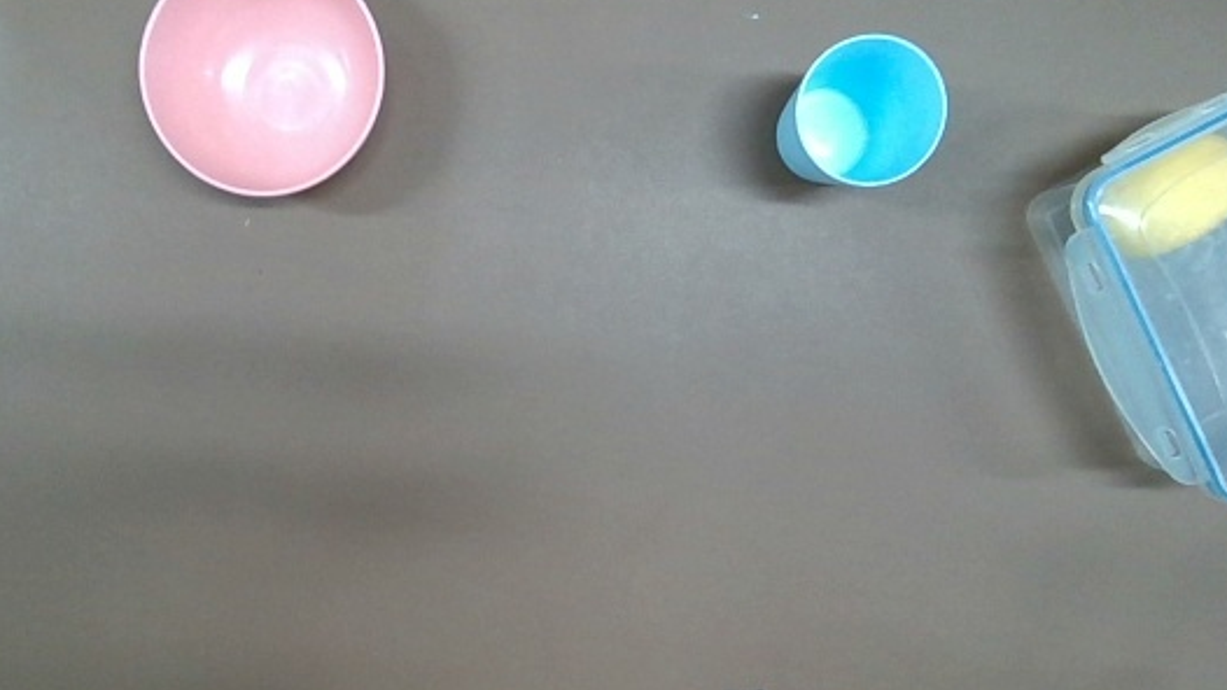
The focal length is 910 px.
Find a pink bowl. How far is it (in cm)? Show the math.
Location: (264, 59)
Endpoints: (141, 69), (383, 69)
Apparent span = 383 - 141 = 242 px
Actual span ≈ 13.2 cm
Depth = focal length × actual span / apparent span = 910 × 13.2 / 242 = 49.6 cm
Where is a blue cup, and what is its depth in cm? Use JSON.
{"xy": [866, 113], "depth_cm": 52.5}
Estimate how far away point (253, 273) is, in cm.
55.5
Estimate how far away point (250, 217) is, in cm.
55.2
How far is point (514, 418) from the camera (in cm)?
56.0
